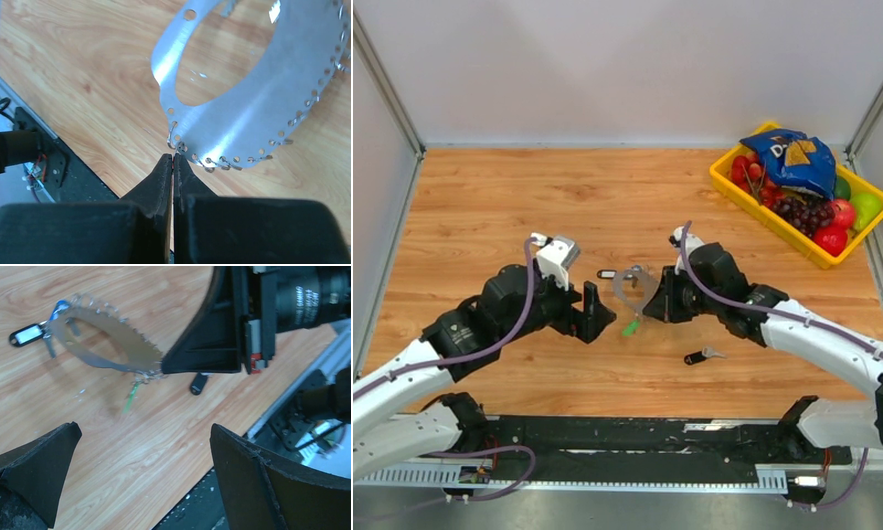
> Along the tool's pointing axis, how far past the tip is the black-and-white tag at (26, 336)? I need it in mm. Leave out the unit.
184
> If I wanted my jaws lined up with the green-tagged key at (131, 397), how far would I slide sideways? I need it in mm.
left: 16
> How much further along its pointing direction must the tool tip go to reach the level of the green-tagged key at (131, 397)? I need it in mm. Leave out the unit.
143
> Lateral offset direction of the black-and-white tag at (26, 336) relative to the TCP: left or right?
left
